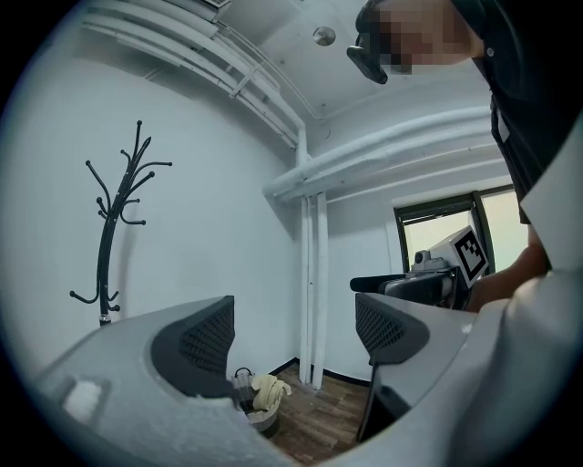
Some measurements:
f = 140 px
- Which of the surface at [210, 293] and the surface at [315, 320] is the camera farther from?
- The surface at [315, 320]
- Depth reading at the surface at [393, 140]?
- 0.75m
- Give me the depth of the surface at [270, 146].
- 1.72m
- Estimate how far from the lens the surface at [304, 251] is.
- 1.32m
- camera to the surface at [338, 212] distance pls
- 1.48m
